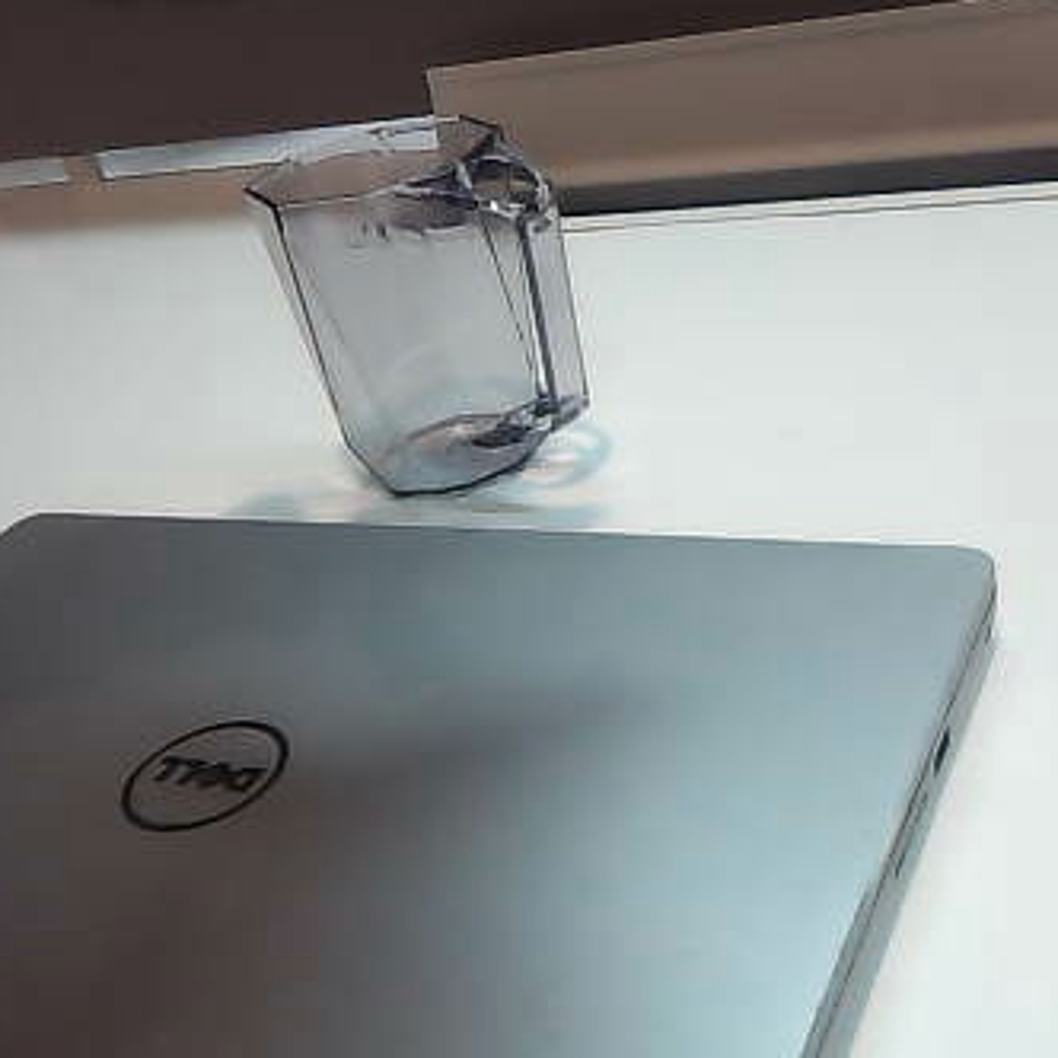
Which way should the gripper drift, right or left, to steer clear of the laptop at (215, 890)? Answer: Right
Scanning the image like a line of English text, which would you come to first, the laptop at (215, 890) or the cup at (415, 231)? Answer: The laptop
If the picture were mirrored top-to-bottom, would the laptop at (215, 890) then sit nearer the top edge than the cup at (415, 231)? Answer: Yes
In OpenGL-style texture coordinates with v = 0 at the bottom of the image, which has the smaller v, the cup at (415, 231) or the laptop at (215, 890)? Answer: The laptop
